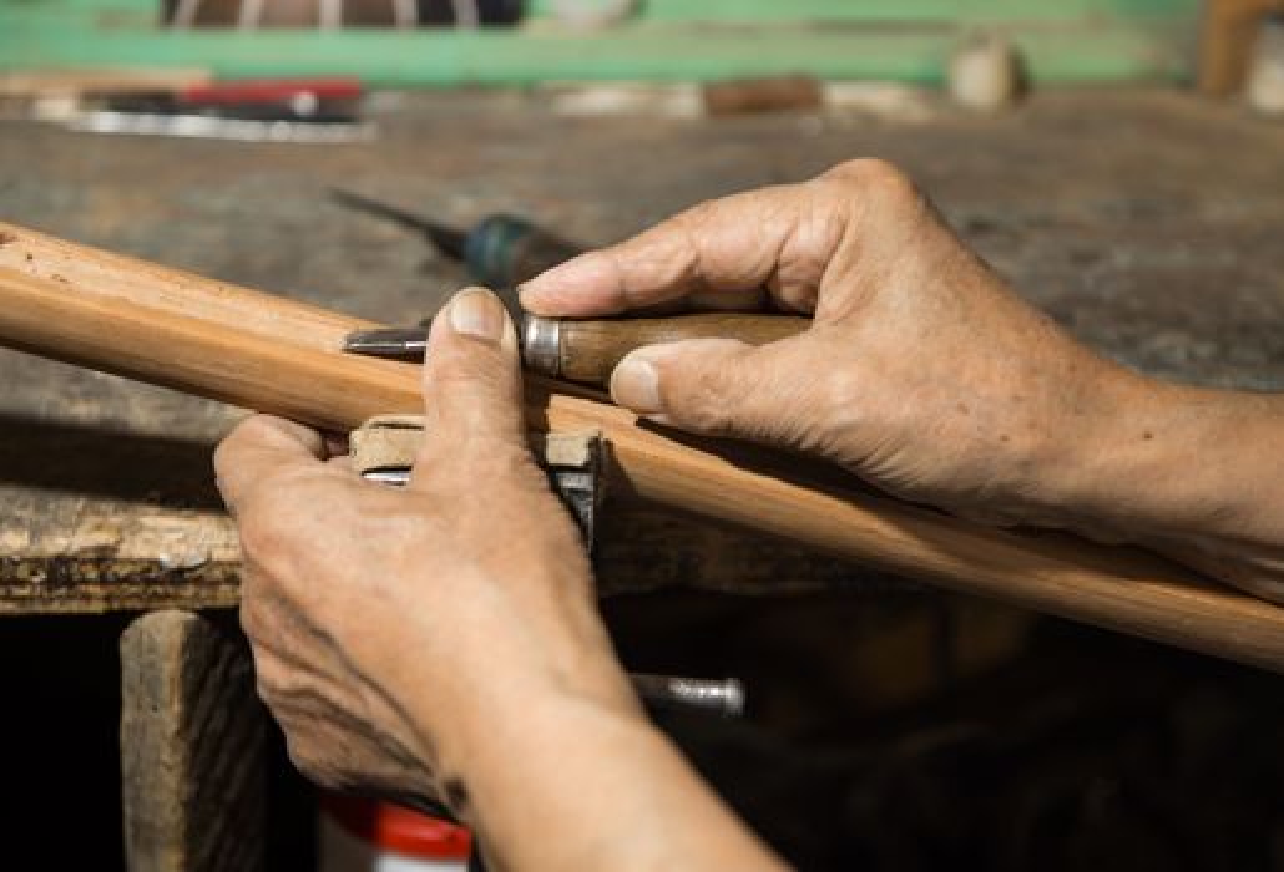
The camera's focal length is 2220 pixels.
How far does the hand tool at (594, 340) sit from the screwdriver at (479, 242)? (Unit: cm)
Looks like 20.0 cm.

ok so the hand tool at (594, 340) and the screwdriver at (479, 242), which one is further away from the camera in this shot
Probably the screwdriver.

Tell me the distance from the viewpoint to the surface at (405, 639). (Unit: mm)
Depth: 558 mm.

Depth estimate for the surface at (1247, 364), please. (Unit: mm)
Roughly 809 mm.

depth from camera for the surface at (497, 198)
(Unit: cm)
99.9 cm, roughly.

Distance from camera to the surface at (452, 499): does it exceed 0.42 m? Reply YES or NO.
YES

